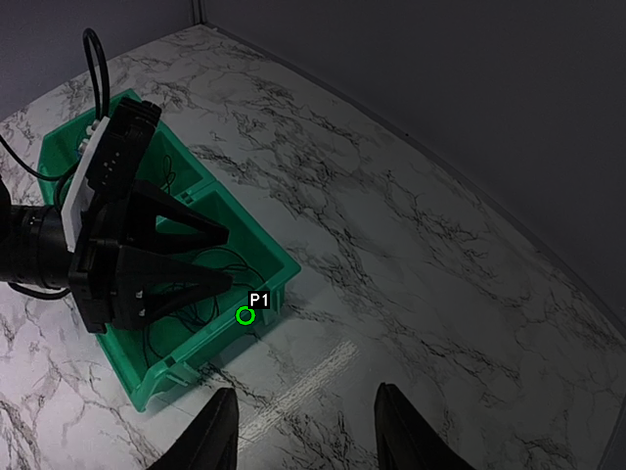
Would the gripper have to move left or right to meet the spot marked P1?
Left.
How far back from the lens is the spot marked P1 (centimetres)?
25.4 centimeters.
